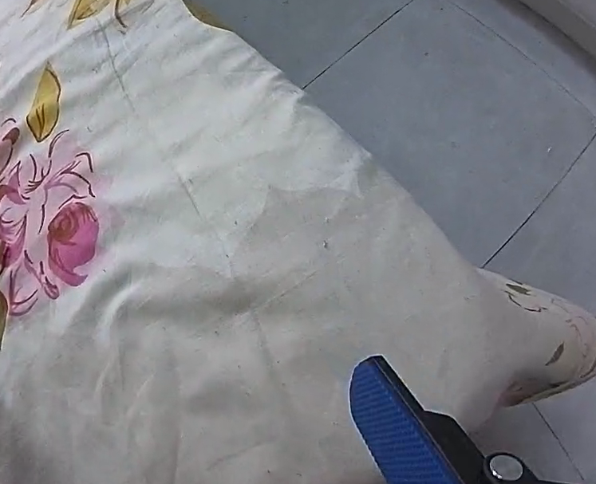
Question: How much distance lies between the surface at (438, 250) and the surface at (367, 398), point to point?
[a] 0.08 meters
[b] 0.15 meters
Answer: a

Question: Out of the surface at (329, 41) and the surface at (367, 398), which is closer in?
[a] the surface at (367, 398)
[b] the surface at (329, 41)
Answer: a

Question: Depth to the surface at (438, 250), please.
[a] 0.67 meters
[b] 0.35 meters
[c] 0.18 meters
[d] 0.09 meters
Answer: c

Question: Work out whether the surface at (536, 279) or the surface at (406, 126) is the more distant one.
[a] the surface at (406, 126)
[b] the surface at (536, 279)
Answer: a

